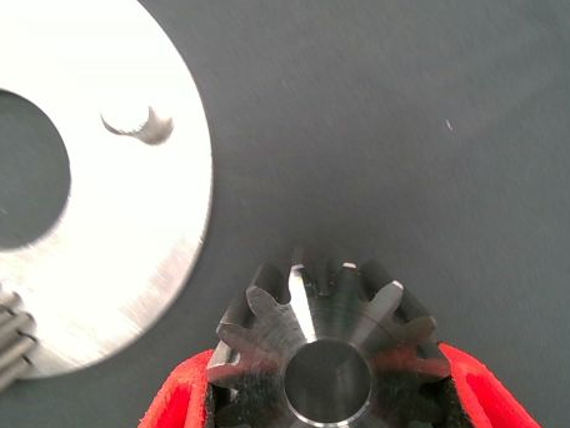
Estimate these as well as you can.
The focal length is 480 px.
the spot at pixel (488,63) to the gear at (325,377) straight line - 4.7 in.
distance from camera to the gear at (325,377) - 3.1 in.
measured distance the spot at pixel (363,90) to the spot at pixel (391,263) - 2.2 in.
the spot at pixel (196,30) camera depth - 6.0 in.
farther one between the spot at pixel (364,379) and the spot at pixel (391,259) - The spot at pixel (391,259).
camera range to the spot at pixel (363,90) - 6.1 in.
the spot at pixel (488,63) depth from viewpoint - 6.0 in.
